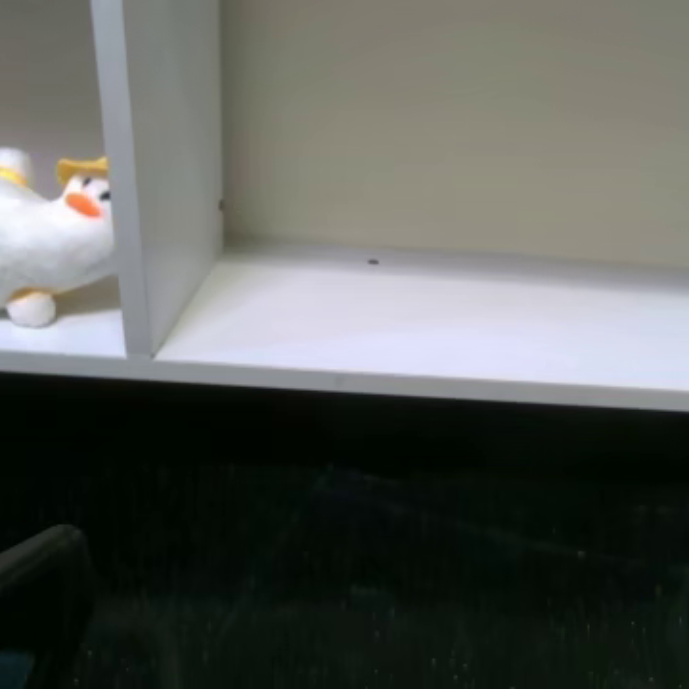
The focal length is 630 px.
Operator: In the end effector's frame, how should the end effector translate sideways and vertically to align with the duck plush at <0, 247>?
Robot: left 19.5 centimetres, then down 2.6 centimetres
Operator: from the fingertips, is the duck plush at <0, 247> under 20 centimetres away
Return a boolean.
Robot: false
